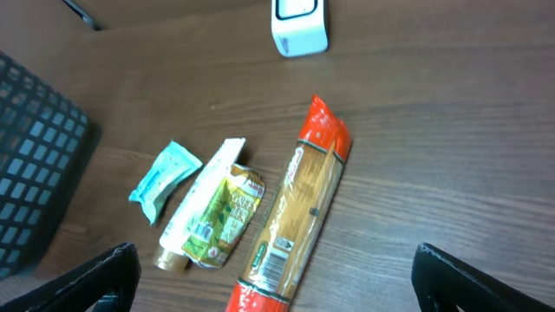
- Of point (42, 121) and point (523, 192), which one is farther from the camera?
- Point (42, 121), by depth.
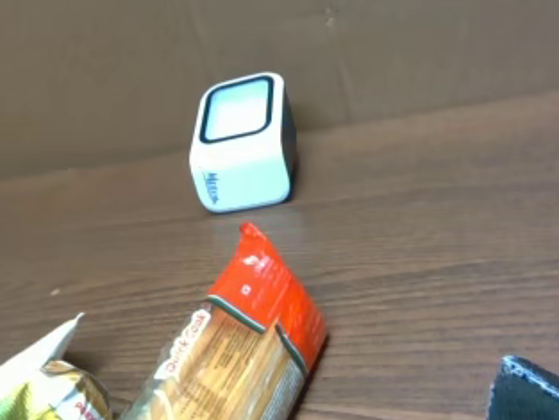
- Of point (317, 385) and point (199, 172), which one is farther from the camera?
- Point (199, 172), by depth.
